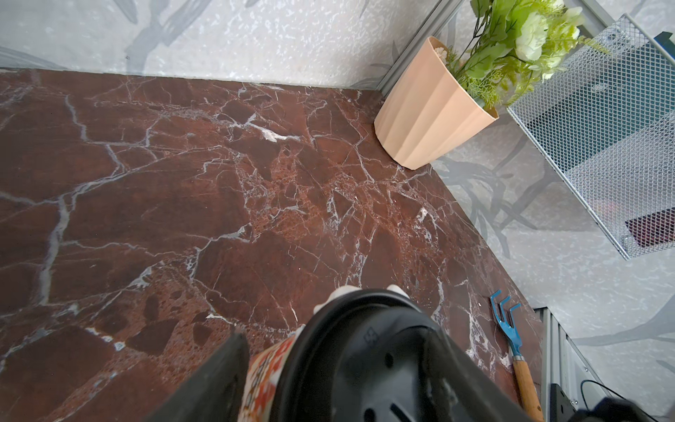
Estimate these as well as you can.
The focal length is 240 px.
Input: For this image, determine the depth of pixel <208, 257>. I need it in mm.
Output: 237 millimetres
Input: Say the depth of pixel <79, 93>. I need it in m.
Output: 0.240 metres
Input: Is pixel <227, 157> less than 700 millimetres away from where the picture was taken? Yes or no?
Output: yes
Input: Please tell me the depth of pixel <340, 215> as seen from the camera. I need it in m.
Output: 0.367 metres
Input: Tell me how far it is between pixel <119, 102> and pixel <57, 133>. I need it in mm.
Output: 65 millimetres
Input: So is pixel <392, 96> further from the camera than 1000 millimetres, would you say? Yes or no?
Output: no
